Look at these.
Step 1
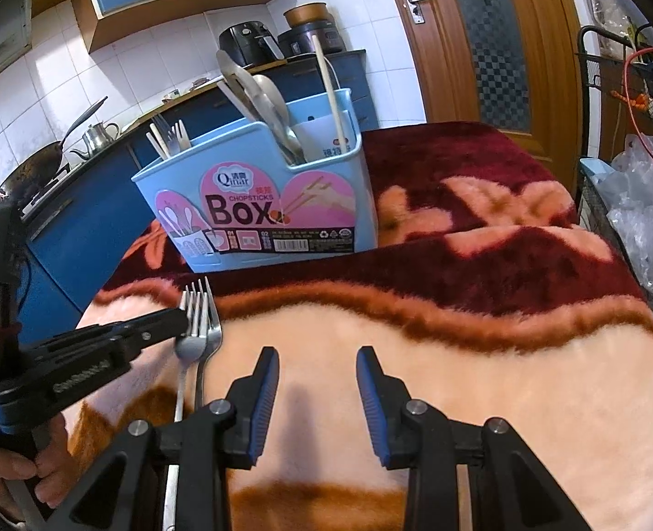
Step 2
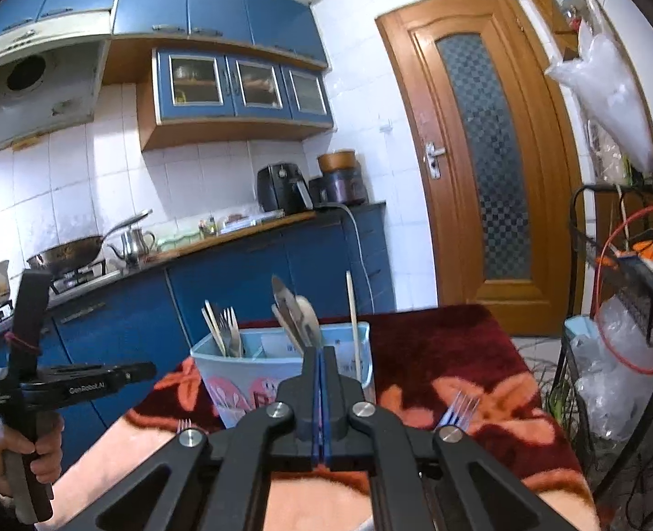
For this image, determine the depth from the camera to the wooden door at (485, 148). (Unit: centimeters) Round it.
approximately 110 cm
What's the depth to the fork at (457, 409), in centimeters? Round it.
approximately 26 cm
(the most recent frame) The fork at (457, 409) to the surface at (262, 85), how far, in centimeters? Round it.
approximately 153 cm
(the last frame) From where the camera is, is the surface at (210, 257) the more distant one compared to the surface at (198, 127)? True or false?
false
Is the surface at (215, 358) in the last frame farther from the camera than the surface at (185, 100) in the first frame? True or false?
false
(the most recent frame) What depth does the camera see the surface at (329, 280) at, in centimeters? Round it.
approximately 126 cm
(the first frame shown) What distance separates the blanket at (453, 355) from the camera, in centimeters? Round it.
approximately 12 cm
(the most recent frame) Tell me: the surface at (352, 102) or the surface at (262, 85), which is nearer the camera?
the surface at (262, 85)
